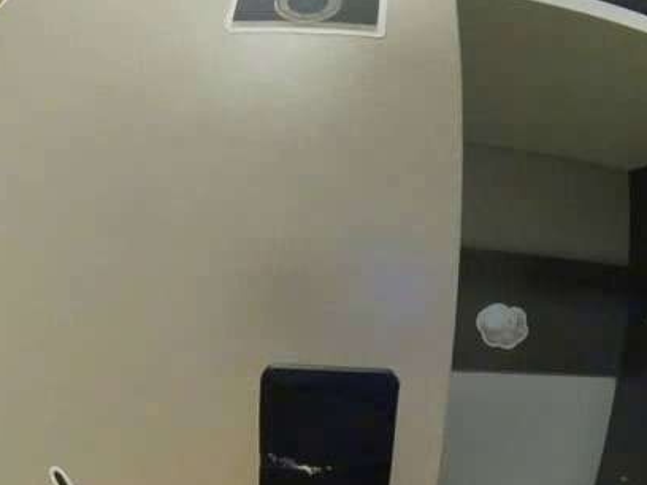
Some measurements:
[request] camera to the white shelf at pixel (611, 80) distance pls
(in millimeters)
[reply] 250 mm
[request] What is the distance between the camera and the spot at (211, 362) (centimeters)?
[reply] 13.1 cm
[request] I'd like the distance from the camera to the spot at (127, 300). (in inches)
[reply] 5.3 in
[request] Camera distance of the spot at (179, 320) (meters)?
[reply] 0.133 m
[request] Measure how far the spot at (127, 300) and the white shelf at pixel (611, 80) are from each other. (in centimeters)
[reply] 28.1 cm
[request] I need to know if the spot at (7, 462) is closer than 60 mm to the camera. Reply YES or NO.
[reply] NO
